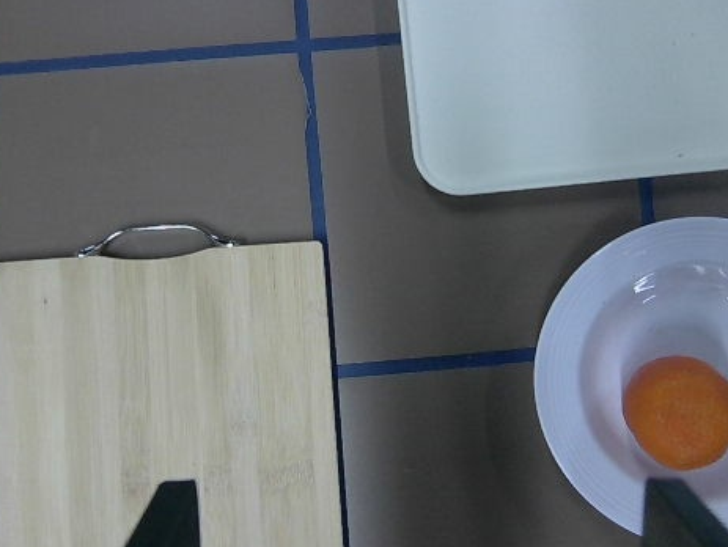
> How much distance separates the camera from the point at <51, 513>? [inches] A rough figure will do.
Roughly 20 in.
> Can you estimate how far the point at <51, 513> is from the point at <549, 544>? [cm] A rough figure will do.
Roughly 35 cm.
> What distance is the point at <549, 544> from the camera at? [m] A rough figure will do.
Roughly 0.53 m.
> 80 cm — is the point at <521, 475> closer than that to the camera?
Yes.
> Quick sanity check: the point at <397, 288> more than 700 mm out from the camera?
No.
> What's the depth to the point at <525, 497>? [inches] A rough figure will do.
Roughly 21 in.
